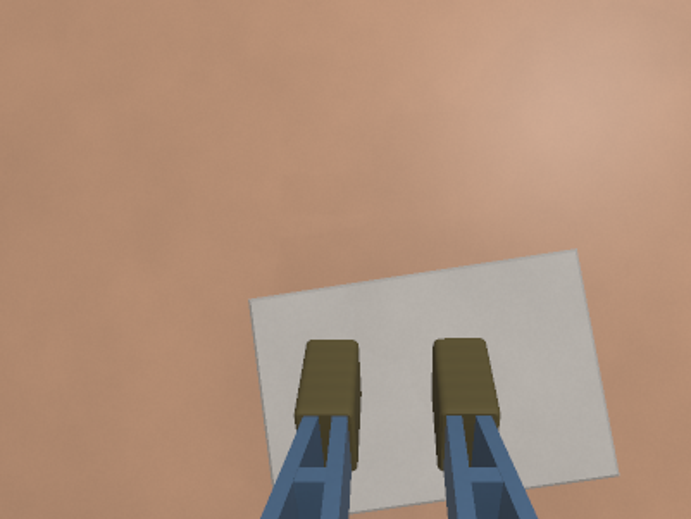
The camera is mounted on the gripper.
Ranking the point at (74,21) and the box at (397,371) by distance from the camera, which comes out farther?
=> The point at (74,21).
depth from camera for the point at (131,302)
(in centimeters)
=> It's 18.4cm away.
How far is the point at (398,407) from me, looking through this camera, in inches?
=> Maybe 5.8in.
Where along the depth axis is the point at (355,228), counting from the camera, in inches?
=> 7.1in.
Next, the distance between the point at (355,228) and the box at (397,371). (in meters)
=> I get 0.050m.
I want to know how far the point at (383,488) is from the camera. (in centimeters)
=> That's 14.5cm.
